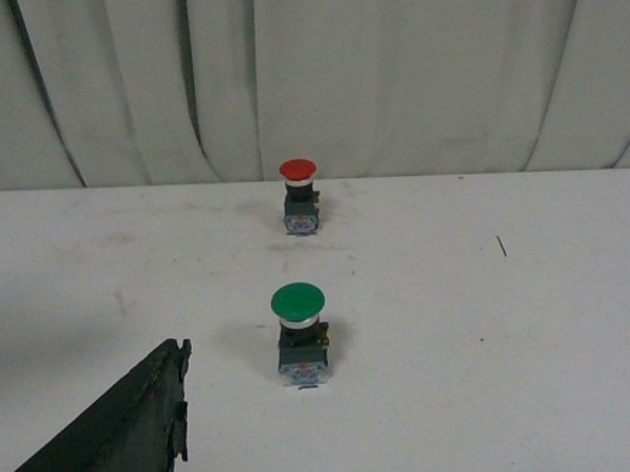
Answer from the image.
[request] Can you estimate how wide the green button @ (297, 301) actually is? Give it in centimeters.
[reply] 3.7 centimeters
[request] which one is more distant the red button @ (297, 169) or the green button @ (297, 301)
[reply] the red button
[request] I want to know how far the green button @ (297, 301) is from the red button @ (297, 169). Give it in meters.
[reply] 0.213 meters
